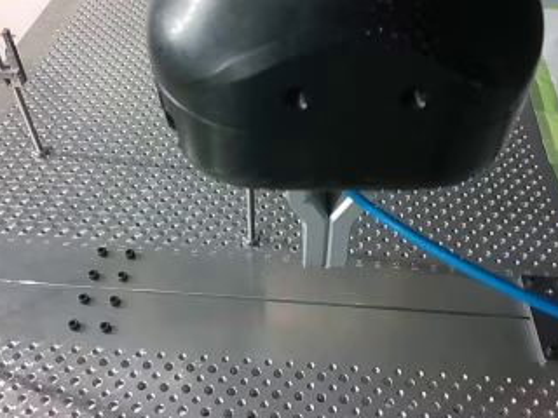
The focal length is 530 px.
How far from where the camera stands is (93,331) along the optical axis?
508 millimetres

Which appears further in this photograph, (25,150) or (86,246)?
(25,150)

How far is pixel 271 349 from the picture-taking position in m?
0.500

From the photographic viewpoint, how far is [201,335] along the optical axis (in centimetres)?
50.8

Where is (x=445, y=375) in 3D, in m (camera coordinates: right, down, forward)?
(0.153, 0.153, 0.485)

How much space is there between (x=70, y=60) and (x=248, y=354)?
58.3 centimetres

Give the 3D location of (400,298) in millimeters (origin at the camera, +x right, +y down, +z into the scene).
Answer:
(125, 93, 543)

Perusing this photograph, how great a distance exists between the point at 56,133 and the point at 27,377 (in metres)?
0.353

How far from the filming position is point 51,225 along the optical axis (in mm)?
601

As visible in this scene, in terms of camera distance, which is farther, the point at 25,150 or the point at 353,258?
the point at 25,150

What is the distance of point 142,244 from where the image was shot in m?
0.584

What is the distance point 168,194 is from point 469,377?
38.6cm

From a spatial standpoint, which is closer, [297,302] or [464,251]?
[297,302]

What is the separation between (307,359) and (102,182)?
0.338m

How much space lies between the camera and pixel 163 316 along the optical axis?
523 mm

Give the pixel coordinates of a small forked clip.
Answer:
[2, 53]

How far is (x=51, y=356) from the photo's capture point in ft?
1.608

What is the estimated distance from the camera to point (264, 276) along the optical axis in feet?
1.835
